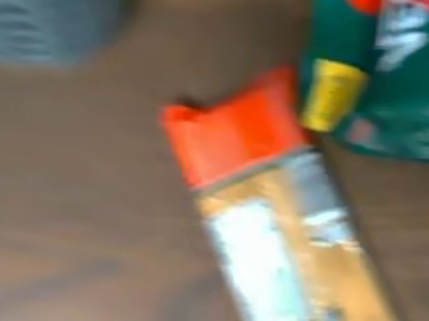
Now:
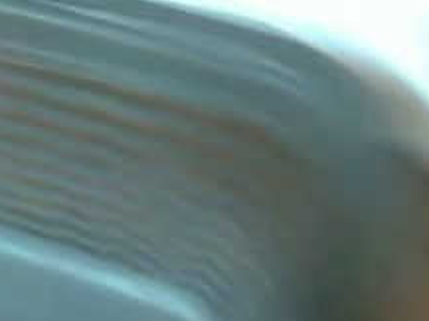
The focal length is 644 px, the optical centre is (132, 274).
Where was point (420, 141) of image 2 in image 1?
out of view
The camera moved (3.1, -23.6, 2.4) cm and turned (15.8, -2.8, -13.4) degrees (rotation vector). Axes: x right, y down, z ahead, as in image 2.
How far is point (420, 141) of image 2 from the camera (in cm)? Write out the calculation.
In image 1: out of view, so can't triangulate
Estimated depth ≈ 53.4 cm
